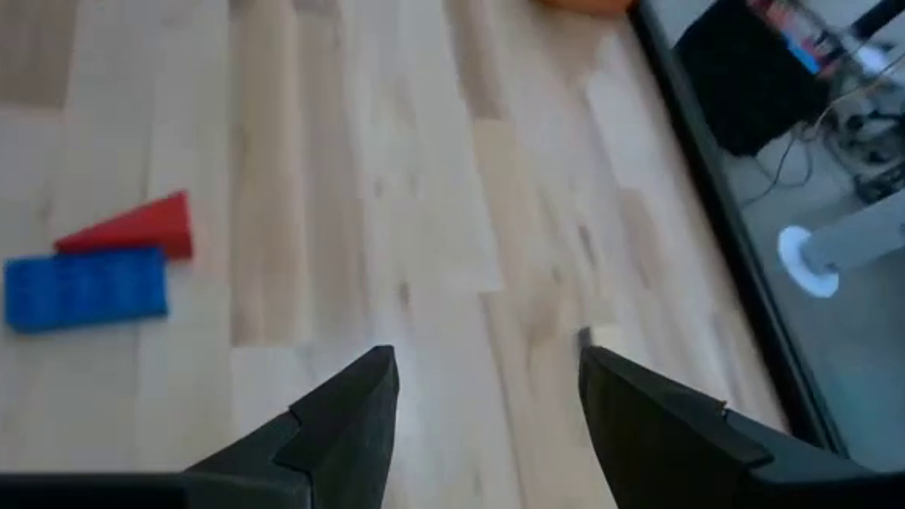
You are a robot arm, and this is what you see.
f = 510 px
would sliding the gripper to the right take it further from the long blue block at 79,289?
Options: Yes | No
Yes
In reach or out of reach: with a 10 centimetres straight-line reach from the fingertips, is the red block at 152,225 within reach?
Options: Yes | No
No
